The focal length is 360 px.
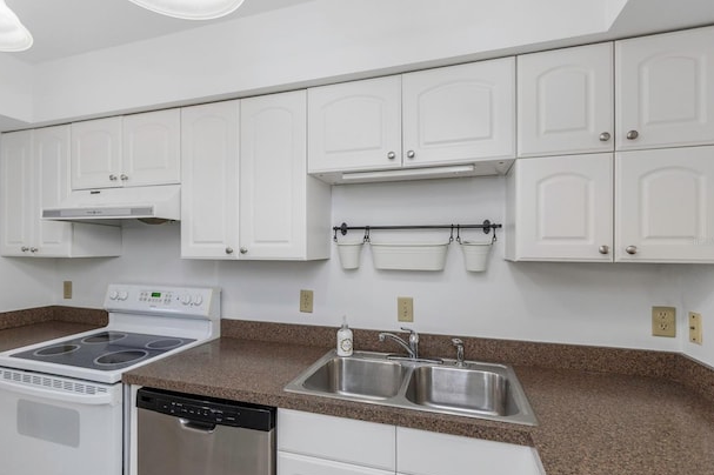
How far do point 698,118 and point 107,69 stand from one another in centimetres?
265

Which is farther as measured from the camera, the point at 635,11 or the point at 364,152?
the point at 364,152

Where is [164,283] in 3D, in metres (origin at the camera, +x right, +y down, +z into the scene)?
(-1.20, 0.29, 2.26)

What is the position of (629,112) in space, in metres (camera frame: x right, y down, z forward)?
(0.95, -0.43, 1.28)

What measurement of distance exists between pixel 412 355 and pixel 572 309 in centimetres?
72

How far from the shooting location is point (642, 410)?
1.17 metres

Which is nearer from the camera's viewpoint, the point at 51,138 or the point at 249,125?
the point at 249,125

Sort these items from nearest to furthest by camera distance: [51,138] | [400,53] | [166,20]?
[400,53] → [166,20] → [51,138]

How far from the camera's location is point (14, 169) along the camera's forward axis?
225 centimetres

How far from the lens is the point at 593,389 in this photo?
134cm

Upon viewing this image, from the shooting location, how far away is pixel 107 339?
6.72ft

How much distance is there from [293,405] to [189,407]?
423 millimetres

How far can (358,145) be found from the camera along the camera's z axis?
1583 mm

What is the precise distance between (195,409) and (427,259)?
114 centimetres

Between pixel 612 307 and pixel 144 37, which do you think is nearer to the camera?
pixel 612 307

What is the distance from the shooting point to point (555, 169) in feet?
4.42

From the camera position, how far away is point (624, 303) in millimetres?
1528

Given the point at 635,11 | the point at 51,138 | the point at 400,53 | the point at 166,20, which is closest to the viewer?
the point at 635,11

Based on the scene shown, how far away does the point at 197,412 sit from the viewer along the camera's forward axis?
52.7 inches

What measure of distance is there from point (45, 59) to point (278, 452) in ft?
8.21

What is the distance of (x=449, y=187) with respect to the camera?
1.75 m

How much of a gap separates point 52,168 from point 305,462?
2.21 m

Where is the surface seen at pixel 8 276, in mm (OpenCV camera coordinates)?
(-2236, 254, 2315)
